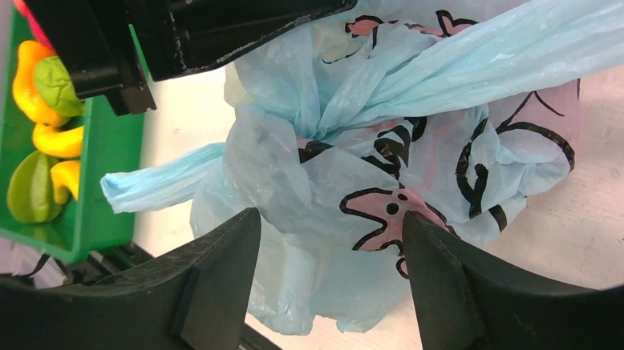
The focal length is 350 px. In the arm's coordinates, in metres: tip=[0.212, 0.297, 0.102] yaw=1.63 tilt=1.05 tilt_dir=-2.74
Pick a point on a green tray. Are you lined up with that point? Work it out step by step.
Green tray: at (86, 230)
Going straight down, the gripper lands at: (330, 216)
Gap right in the image ≈ -0.315 m
Gap up in the image ≈ -0.022 m
Image right, in the arm's axes = (cos(yaw), sin(yaw)) = (cos(1.63), sin(1.63)) = (-0.059, 0.998)
Image up, in the arm's axes = (-sin(yaw), cos(yaw)) = (-0.998, -0.059)
Move = gap right × image right + gap up × image up = -0.315 × (-0.059, 0.998) + (-0.022) × (-0.998, -0.059) = (0.041, -0.313) m
New position = tip + move = (0.212, 0.297) + (0.041, -0.313) = (0.253, -0.016) m
Length of the move = √(0.041² + (-0.313)²) = 0.316 m
Lined up (within 0.02 m)? 0.316 ≥ 0.02, so no
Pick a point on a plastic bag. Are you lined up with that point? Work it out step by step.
Plastic bag: at (407, 114)
Going straight down, the gripper lands at: (330, 216)
Gap right in the image ≈ 0.034 m
Gap up in the image ≈ 0.040 m
Image right, in the arm's axes = (cos(yaw), sin(yaw)) = (cos(1.63), sin(1.63)) = (-0.059, 0.998)
Image up, in the arm's axes = (-sin(yaw), cos(yaw)) = (-0.998, -0.059)
Move = gap right × image right + gap up × image up = 0.034 × (-0.059, 0.998) + 0.040 × (-0.998, -0.059) = (-0.042, 0.032) m
New position = tip + move = (0.212, 0.297) + (-0.042, 0.032) = (0.170, 0.329) m
Length of the move = √((-0.042)² + 0.032²) = 0.053 m
Lined up (within 0.02 m)? 0.053 ≥ 0.02, so no
